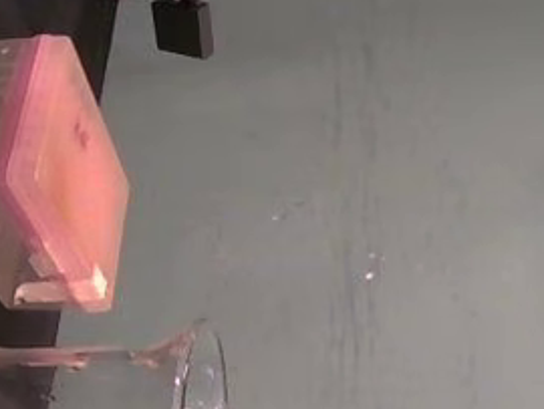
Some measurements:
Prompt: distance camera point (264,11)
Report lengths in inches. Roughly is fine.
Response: 43

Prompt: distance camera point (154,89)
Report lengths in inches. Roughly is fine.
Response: 41

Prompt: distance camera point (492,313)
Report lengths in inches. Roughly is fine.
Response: 33

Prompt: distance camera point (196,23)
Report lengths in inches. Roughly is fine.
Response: 10

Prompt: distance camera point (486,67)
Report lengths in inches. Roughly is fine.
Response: 40

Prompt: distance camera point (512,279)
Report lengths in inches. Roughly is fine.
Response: 34

